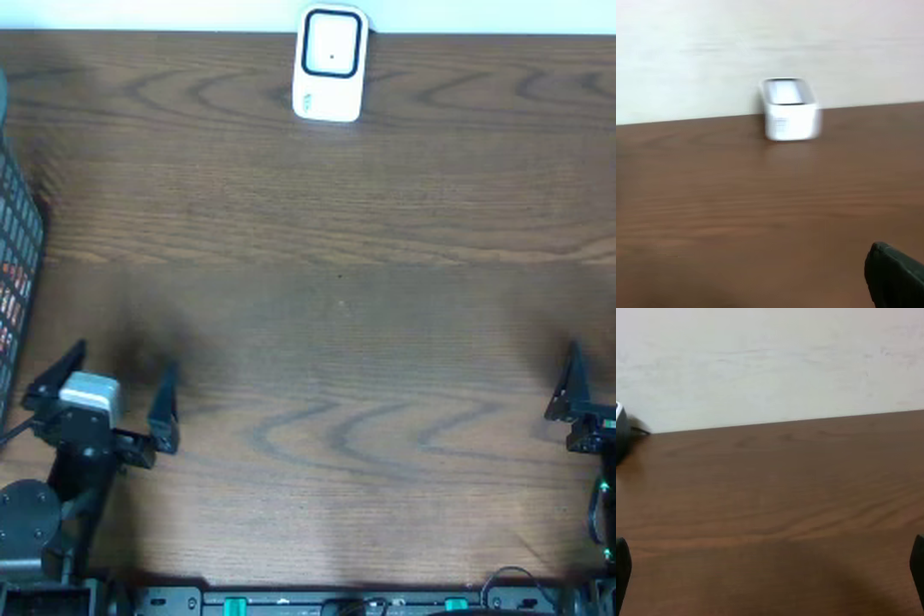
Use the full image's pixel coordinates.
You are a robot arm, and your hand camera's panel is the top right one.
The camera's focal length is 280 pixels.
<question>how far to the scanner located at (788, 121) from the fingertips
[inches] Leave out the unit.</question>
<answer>17.2</answer>
